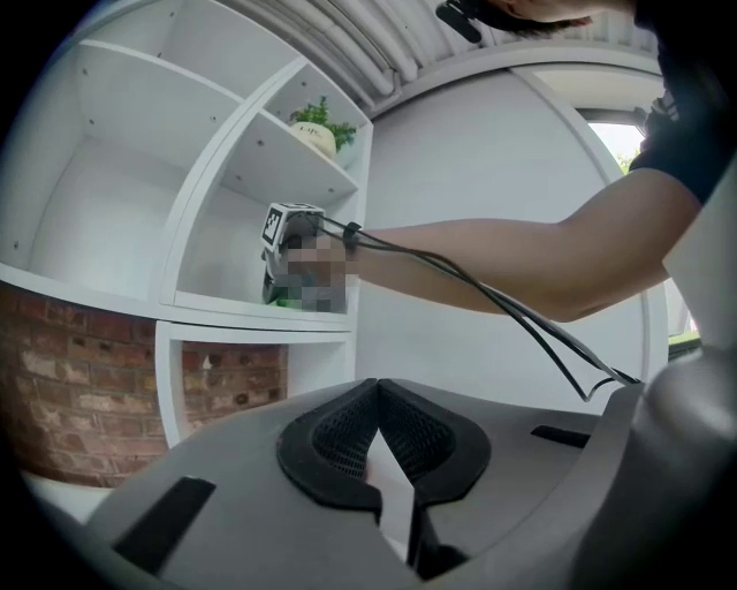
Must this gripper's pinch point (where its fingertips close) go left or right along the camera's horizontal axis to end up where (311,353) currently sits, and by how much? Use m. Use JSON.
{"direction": "left", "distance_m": 0.143}

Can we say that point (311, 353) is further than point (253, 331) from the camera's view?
Yes

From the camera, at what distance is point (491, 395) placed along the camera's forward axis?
0.42 metres

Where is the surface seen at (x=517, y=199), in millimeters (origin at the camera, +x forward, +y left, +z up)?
(450, -498, 321)

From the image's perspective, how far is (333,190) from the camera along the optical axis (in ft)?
1.21

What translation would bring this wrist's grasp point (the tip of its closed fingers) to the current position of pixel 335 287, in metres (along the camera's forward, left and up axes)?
(0.148, 0.063, 0.062)

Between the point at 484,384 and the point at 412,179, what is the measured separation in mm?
851

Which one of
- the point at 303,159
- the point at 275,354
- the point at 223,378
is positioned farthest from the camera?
the point at 275,354

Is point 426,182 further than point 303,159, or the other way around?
point 426,182

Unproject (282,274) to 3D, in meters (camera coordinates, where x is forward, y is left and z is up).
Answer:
(0.242, 0.134, 0.028)

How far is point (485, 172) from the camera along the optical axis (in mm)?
521

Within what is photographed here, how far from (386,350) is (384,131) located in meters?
1.28

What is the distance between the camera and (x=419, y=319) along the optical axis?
591 millimetres

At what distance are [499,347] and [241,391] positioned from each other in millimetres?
738

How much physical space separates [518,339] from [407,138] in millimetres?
1074

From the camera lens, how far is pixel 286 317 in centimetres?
22.0

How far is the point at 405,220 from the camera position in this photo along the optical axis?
27.11 inches

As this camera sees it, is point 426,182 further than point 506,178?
Yes

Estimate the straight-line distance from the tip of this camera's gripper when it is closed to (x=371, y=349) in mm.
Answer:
595

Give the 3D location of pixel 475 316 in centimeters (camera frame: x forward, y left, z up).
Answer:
(49.2, -31.8, -7.1)

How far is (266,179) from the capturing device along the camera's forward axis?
31.6 centimetres

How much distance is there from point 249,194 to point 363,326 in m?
0.60

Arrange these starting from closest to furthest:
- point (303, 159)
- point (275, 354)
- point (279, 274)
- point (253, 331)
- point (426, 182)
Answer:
point (253, 331)
point (279, 274)
point (303, 159)
point (275, 354)
point (426, 182)

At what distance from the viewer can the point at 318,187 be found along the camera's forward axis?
0.36 m

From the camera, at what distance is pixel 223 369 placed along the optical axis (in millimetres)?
340

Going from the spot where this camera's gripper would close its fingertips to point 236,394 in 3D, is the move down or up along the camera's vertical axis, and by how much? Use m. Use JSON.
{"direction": "down", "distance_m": 0.216}

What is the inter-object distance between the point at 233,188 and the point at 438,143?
86.9 cm
